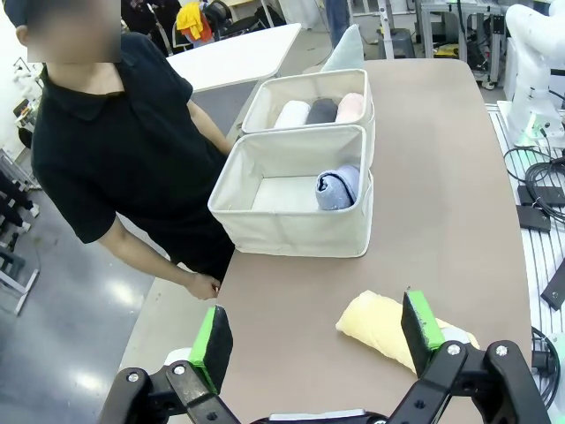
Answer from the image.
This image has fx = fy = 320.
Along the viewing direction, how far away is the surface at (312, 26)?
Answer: 374.4 cm
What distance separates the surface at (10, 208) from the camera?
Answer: 262.5 cm
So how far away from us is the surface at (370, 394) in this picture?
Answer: 43.5 cm
